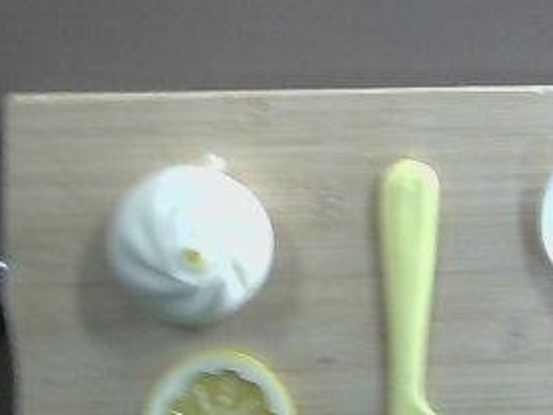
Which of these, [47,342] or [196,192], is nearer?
[196,192]

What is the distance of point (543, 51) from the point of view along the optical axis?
0.381m

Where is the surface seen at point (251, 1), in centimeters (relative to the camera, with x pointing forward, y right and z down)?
(36.2, -1.0, -8.0)

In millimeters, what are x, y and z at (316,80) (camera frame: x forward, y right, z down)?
(368, 16, -50)

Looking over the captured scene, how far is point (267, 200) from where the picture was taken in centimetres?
35.9

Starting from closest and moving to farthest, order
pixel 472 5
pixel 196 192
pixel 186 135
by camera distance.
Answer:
pixel 196 192 < pixel 186 135 < pixel 472 5

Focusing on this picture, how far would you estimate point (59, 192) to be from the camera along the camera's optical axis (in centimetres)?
34.8

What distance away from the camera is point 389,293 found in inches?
14.57

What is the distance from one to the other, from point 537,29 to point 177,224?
0.169 m

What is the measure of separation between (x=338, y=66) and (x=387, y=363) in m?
0.116

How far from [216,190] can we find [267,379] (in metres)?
0.082

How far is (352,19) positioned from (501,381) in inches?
6.02

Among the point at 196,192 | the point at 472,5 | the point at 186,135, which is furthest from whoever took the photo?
the point at 472,5

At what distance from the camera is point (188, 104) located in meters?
0.351

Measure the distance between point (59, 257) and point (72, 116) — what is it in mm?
52

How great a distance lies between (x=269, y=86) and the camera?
1.200 feet

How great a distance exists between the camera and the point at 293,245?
363 millimetres

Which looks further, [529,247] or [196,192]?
[529,247]

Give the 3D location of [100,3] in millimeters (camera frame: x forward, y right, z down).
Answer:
(354, -67, -78)

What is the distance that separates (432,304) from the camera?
0.374m

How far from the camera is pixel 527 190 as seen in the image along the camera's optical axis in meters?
0.375

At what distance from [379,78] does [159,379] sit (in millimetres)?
143
